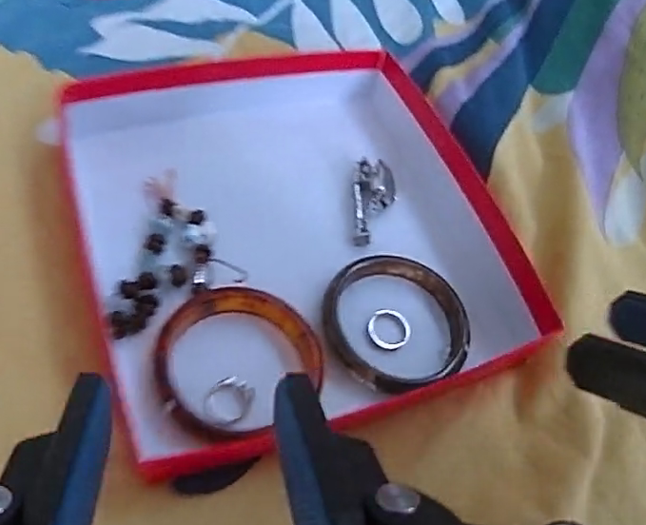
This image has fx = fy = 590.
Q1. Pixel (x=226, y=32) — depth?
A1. 15.2 in.

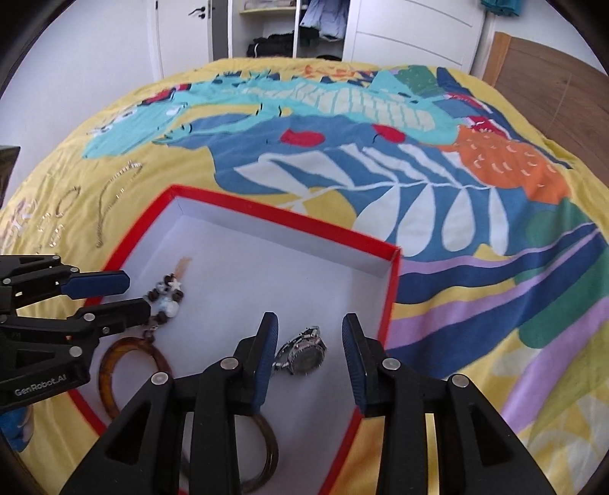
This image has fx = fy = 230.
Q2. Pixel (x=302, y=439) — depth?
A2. 4.5 in.

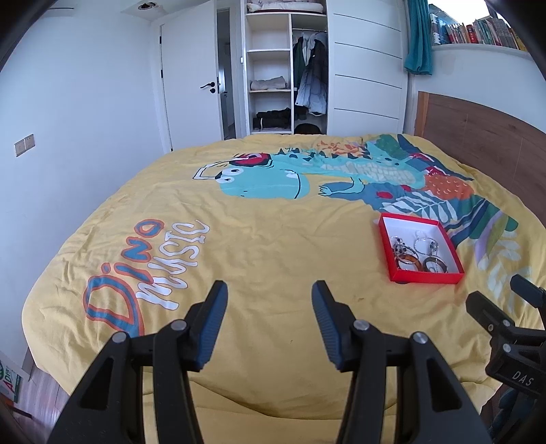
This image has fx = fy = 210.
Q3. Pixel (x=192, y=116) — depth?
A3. 71.7 in.

